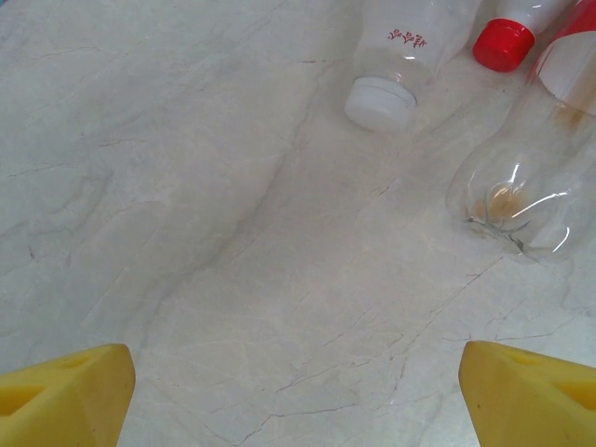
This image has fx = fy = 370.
In a horizontally flipped copy of this photo, is the red cap at (501, 42) to the left or right of the white-cap bottle at (396, 51)?
[1] right [2] left
[2] left
If the image were spun a whole turn in its own plane, would the red cap at (501, 42) lie to the left or right of the white-cap bottle at (396, 51)?
[1] left [2] right
[2] right
